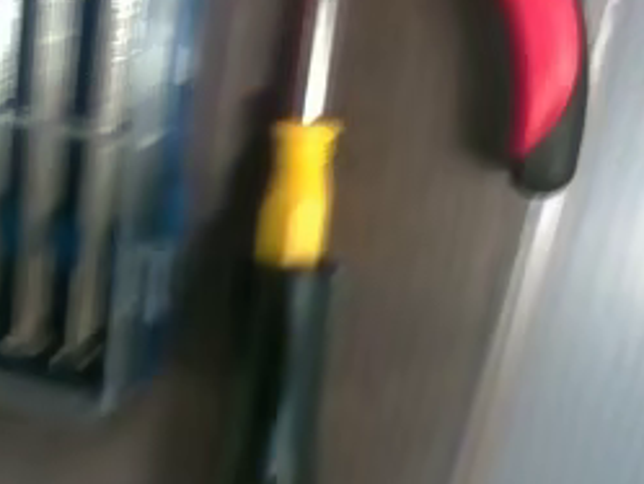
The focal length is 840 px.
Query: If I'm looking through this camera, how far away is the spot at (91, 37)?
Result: roughly 5.4 inches
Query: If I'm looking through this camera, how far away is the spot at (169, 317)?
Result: roughly 6.4 inches
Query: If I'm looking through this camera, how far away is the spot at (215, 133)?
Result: roughly 6.1 inches
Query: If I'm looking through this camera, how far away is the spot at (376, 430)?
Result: roughly 6.7 inches
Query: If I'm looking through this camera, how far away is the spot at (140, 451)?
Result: roughly 6.7 inches
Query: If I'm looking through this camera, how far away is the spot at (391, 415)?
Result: roughly 6.6 inches
